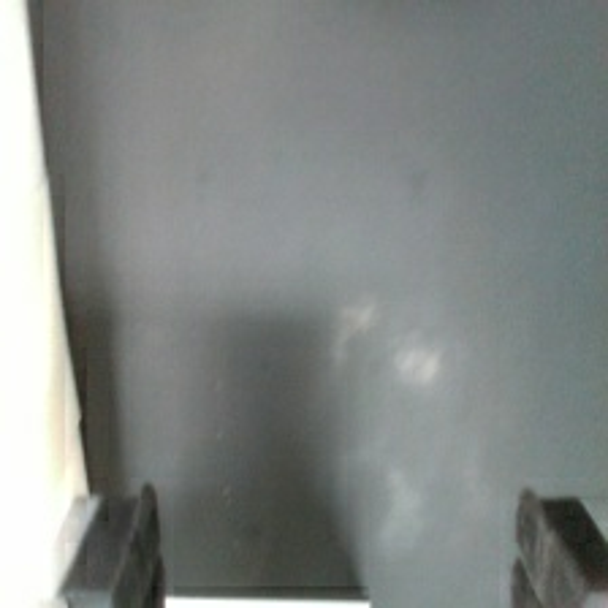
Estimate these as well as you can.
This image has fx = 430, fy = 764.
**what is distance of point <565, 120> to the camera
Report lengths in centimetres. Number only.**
13.1

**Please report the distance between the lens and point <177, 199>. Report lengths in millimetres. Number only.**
135

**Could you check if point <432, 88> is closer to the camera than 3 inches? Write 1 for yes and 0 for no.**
0

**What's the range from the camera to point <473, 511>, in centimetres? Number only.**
17.3

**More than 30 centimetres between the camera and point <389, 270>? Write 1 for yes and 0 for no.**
0

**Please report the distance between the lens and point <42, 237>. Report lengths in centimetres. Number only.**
13.4

